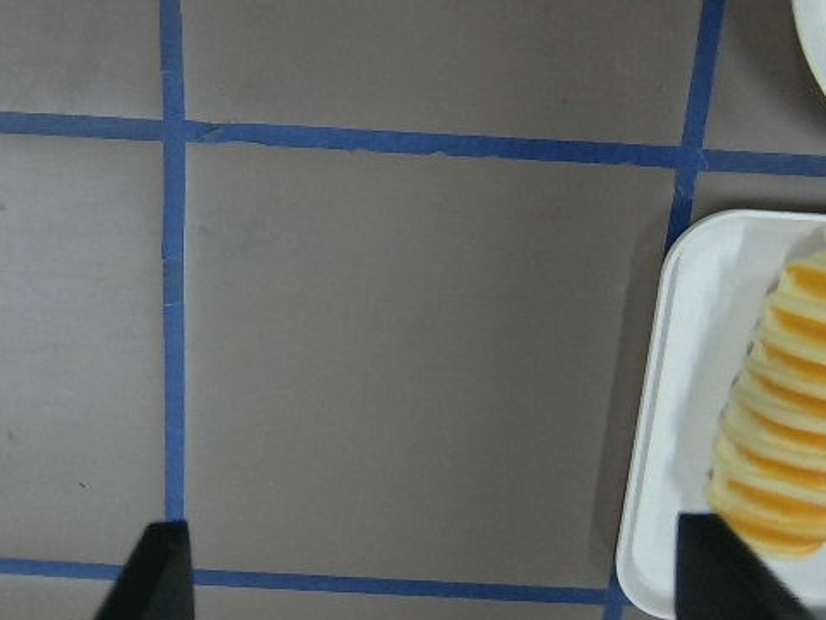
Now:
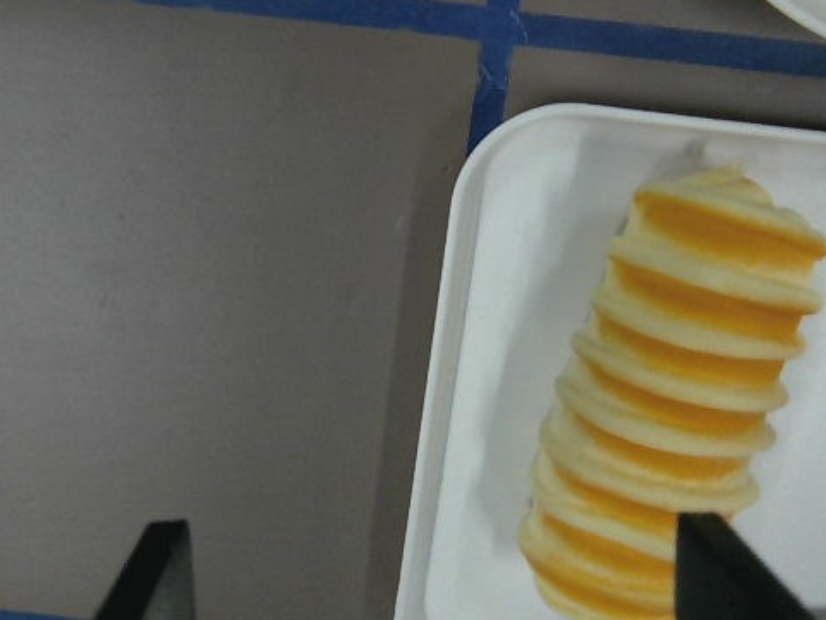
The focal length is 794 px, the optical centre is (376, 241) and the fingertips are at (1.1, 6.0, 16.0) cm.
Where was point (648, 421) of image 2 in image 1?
[803, 414]
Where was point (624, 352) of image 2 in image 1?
[786, 370]
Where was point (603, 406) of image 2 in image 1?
[772, 406]
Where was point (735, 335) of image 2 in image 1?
out of view
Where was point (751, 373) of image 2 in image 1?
out of view
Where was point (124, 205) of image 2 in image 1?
[432, 292]
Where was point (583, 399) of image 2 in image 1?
[757, 402]
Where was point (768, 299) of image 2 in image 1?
out of view
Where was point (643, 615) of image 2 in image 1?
[799, 544]
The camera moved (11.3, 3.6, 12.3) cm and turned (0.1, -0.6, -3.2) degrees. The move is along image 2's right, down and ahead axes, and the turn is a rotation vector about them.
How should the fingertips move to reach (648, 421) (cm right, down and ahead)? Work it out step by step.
Same point in image 1: (803, 414)
Lens distortion: small
With the camera's turn undone = (803, 414) rotated by (-0.1, 0.6, 3.2) degrees = (804, 440)
Disparity in x = 804 - 648 = 156 px
Pixels from centre = 804 - 376 = 428 px
Depth = (focal length * move right - pixels from centre * move ahead) / disparity = (794 * 11.3 - 428 * 12.3) / 156 = (8972.2 - 5264.4) / 156 = 3707.8 / 156 = 23.8 cm
Right of the camera = (x - centre x) * depth / focal length = (648 - 376) * 23.8 / 794 = 8.2 cm
Down from the camera = (y - centre y) * depth / focal length = (421 - 241) * 23.8 / 794 = 5.4 cm
Offset = (right, down, depth) - fingertips = (8.2, 5.4, 23.8) - (1.1, 6.0, 16.0) = (7.1, -0.6, 7.8) cm
If I closed now, would that point be between the fingertips? no
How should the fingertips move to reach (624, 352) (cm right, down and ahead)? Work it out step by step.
Same point in image 1: (786, 370)
Lens distortion: small
With the camera's turn undone = (786, 370) rotated by (-0.1, 0.6, 3.2) degrees = (789, 395)
Disparity in x = 789 - 624 = 165 px
Pixels from centre = 789 - 376 = 413 px
Depth = (focal length * move right - pixels from centre * move ahead) / disparity = (794 * 11.3 - 413 * 12.3) / 165 = (8972.2 - 5079.9) / 165 = 3892.3 / 165 = 23.6 cm
Right of the camera = (x - centre x) * depth / focal length = (624 - 376) * 23.6 / 794 = 7.4 cm
Down from the camera = (y - centre y) * depth / focal length = (352 - 241) * 23.6 / 794 = 3.3 cm
Offset = (right, down, depth) - fingertips = (7.4, 3.3, 23.6) - (1.1, 6.0, 16.0) = (6.3, -2.7, 7.6) cm
If I closed now, would that point be between the fingertips? no
